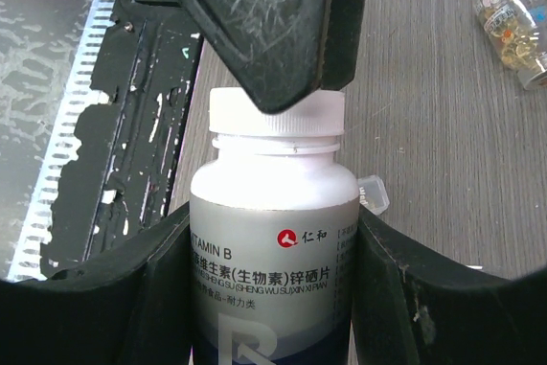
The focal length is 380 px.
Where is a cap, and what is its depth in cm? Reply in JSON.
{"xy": [317, 117], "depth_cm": 9.5}
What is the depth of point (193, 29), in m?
0.379
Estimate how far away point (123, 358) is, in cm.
7.1
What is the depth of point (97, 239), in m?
0.322
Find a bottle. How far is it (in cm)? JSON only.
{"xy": [275, 208], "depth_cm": 9.0}
